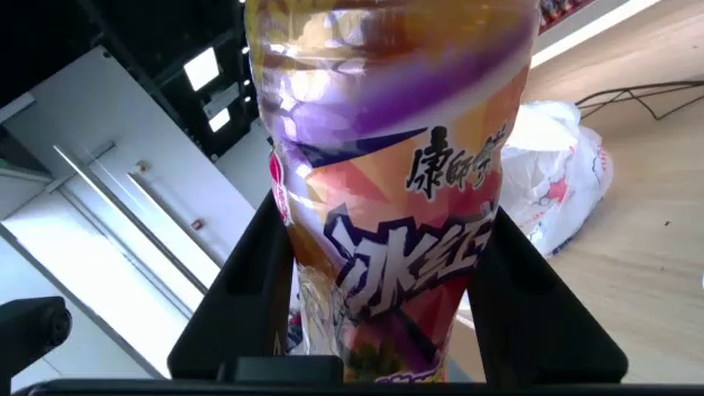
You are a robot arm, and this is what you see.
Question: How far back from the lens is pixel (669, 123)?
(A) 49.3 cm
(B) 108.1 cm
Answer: A

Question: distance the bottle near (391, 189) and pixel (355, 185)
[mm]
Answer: 7 mm.

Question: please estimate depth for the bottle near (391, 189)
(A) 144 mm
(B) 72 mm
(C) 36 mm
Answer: B

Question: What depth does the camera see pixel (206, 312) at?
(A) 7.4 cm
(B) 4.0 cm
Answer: A

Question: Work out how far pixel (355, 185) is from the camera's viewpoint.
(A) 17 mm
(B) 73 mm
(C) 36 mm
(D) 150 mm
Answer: B

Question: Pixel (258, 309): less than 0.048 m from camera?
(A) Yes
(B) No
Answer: B

